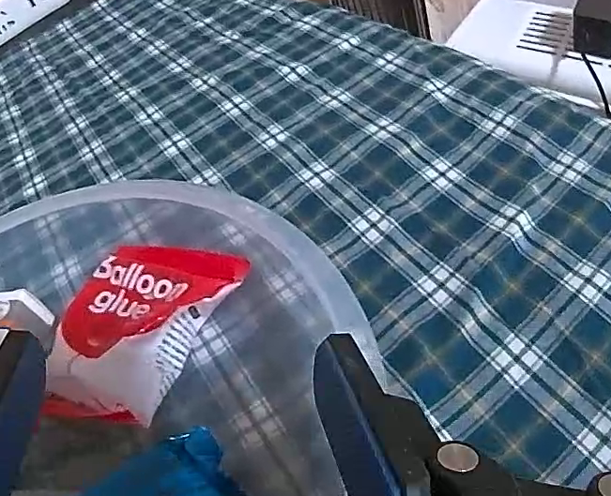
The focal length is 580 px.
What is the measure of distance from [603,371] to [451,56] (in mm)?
185

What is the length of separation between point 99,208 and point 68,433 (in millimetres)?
94

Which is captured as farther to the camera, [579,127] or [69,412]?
[579,127]

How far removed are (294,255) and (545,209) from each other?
3.92 inches

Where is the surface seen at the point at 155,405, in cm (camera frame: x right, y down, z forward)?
(-4.4, 4.9, 16.9)

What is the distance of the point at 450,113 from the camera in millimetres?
254

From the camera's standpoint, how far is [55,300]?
9.21 inches

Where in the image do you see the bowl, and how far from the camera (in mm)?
[326, 297], 168 mm

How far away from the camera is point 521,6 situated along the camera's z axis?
54.4 centimetres

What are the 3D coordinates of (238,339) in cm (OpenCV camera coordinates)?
(-2.3, 3.3, 20.3)

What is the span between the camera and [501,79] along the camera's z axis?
261 millimetres

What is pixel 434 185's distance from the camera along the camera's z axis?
0.754ft

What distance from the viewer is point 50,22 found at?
1.634 ft

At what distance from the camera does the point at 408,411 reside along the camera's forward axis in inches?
3.72

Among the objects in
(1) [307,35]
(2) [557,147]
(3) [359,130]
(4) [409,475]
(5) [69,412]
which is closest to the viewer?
(4) [409,475]

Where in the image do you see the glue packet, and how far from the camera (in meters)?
(147, 330), 0.180 meters

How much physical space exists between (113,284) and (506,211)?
150 mm

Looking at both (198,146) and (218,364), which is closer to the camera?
(218,364)

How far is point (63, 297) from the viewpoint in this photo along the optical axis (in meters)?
0.235
